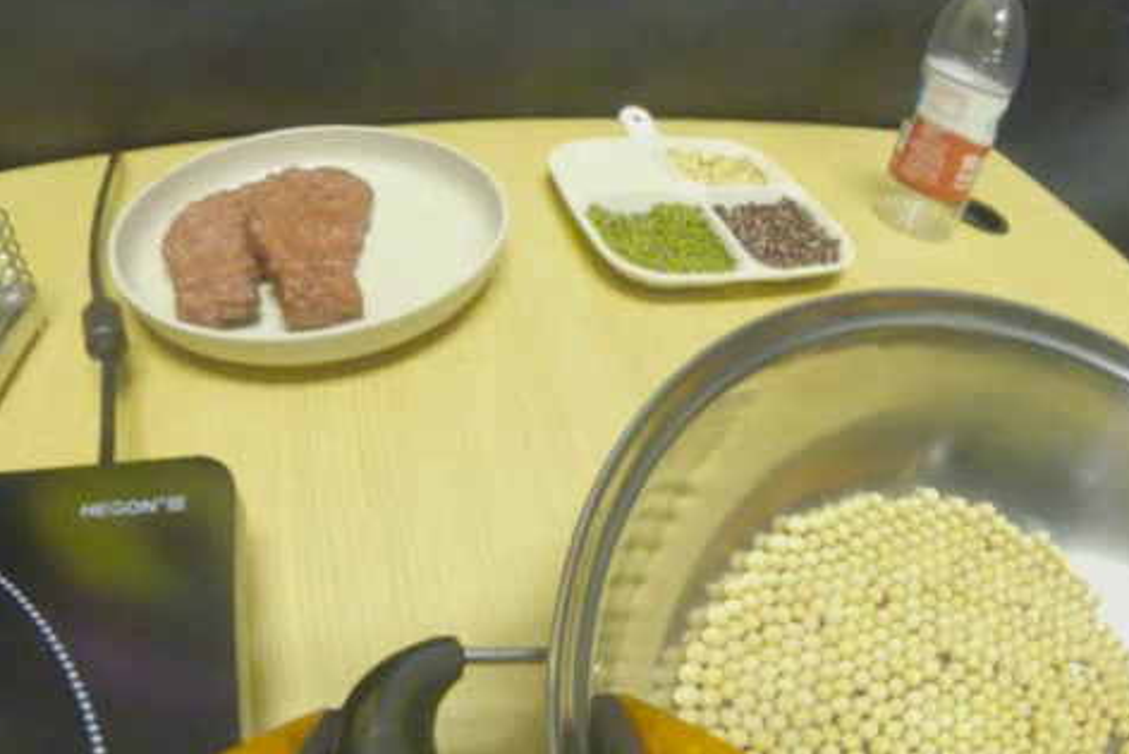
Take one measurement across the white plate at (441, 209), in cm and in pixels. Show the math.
Physical span ≈ 22.7 cm
Opposite edges: (112, 270), (508, 220)
Span in pixels = √((508 - 112)² + (270 - 220)²) = 399 px
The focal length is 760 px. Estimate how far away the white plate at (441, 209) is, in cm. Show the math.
Distance from the camera = focal length × physical span / span in pixels = 760 × 22.7 / 399 = 43.2 cm
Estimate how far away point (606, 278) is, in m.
0.420
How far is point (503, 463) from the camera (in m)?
0.326
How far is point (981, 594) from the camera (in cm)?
21.4
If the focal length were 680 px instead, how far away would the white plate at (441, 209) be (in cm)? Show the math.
Distance from the camera = focal length × physical span / span in pixels = 680 × 22.7 / 399 = 38.7 cm
